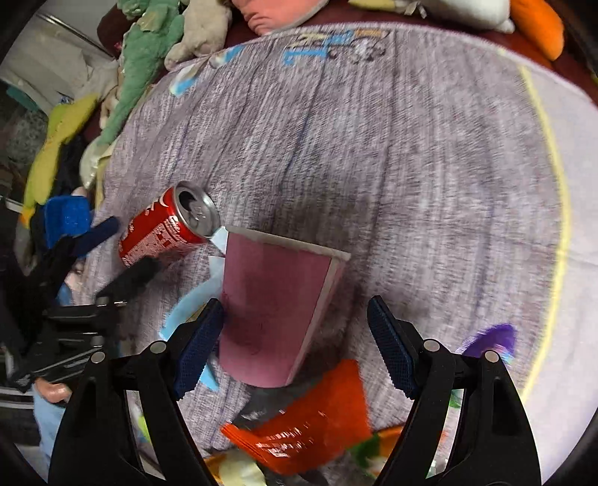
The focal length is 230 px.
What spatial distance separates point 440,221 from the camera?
132mm

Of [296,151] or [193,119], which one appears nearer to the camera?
[296,151]

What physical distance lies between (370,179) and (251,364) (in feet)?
0.468

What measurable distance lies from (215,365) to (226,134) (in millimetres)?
229

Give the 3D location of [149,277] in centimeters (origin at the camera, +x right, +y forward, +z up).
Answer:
(-9.8, 13.1, -2.4)

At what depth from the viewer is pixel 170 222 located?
0.491ft

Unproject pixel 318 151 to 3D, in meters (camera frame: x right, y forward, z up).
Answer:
(0.019, 0.175, 0.072)

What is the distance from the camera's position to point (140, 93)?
0.449m

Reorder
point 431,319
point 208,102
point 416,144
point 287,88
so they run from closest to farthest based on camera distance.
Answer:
point 431,319, point 416,144, point 287,88, point 208,102

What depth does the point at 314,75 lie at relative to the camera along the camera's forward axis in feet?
0.640

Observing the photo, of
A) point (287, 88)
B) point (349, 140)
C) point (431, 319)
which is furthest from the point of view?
point (287, 88)

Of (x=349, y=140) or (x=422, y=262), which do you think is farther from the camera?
(x=349, y=140)

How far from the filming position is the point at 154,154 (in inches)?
10.51

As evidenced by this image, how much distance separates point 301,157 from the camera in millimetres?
180

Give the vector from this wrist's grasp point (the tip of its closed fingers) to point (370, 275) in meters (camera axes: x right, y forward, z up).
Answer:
(0.048, 0.015, 0.014)

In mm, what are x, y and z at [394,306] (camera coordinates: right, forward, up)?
(64, 135, -42)

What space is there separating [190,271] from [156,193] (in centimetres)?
12.8

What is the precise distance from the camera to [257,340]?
0.349ft

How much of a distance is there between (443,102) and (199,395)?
1.140 ft

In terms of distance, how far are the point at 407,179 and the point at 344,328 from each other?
0.112 m

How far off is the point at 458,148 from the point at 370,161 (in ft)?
0.243

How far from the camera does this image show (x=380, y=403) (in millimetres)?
123

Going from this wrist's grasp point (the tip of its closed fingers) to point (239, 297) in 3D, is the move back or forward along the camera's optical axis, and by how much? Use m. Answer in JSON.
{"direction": "back", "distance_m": 0.022}

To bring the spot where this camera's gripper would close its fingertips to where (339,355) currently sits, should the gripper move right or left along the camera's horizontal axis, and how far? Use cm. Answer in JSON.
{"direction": "right", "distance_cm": 2.8}

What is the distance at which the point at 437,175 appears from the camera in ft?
0.450

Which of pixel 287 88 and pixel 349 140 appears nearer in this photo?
pixel 349 140

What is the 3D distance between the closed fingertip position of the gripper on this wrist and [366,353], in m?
0.060
